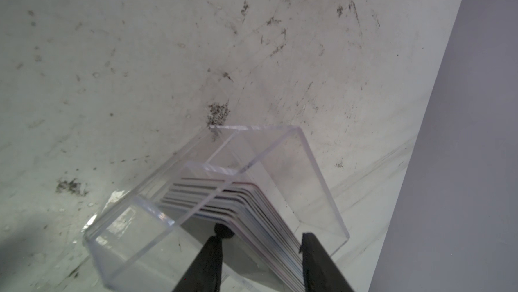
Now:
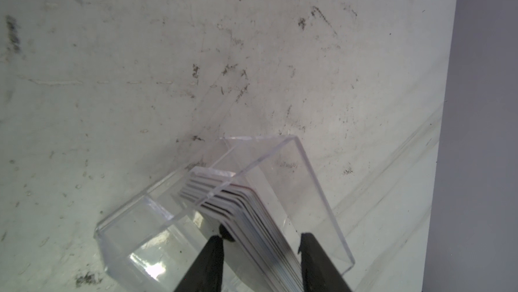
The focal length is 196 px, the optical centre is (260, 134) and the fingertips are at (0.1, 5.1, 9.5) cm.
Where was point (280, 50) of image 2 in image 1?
[317, 26]
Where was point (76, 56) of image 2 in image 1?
out of view
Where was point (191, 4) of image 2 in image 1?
out of view
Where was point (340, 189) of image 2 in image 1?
[329, 179]
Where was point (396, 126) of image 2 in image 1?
[383, 138]
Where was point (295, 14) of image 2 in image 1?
[337, 0]
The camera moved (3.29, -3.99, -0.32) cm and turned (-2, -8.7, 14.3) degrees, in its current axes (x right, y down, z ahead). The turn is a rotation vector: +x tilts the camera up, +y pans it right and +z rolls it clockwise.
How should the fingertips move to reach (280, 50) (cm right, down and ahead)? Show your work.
In image 1: (317, 26)
Lens distortion: small
Without the rotation = (317, 26) rotated by (2, 8.7, -14.3) degrees = (320, -4)
Parallax in y = -4 - 50 = -54 px
Pixels from centre = -4 - 134 = -138 px
Depth = (focal length · move down - pixels from centre · move ahead) / parallax = (196 · (-3.99) - (-138) · (-0.32)) / (-54) = (-782.04 - 44.16) / (-54) = -826.2 / (-54) = 15.3 cm
Right of the camera ≈ 1.6 cm
Down from the camera ≈ -6.1 cm
From the fingertips = (right, down, depth) - fingertips = (1.6, -6.1, 15.3) - (0.1, 5.1, 9.5) = (1.5, -11.2, 5.8) cm
Between the fingers? no
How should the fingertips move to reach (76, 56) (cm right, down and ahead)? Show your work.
In image 1: out of view, so can't triangulate
Estimated depth ≈ 10.4 cm
Right of the camera ≈ -9.8 cm
Down from the camera ≈ -3.9 cm
From the fingertips = (right, down, depth) - fingertips = (-9.8, -3.9, 10.4) - (0.1, 5.1, 9.5) = (-9.9, -9.0, 0.9) cm
Between the fingers? no
